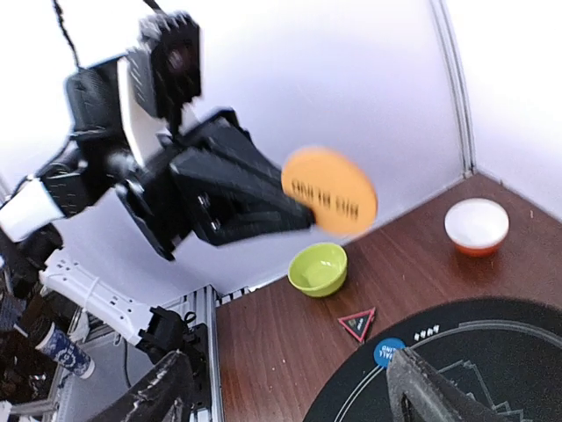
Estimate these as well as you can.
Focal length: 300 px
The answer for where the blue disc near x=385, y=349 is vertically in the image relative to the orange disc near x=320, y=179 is down.
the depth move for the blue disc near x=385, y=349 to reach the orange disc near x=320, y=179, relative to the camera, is closer
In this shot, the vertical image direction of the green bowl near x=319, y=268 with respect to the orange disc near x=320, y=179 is down.
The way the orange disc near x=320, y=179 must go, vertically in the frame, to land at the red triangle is down.
